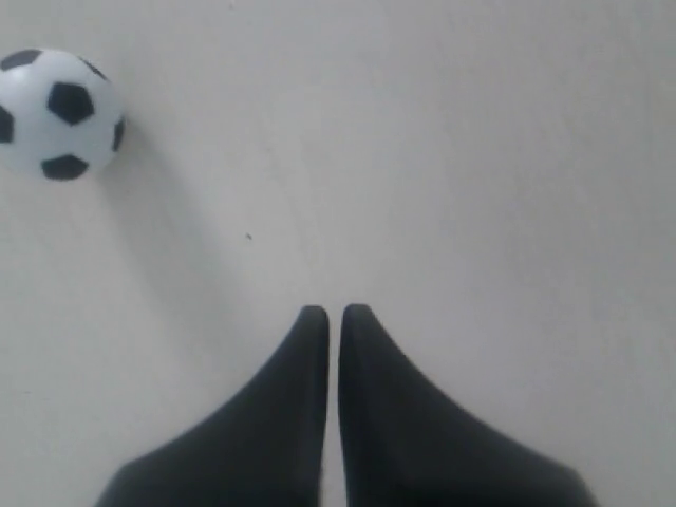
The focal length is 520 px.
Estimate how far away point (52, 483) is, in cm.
23.0
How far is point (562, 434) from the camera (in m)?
0.143
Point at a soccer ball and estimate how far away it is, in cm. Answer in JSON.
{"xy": [61, 120], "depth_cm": 12.7}
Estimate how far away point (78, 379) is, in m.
0.201
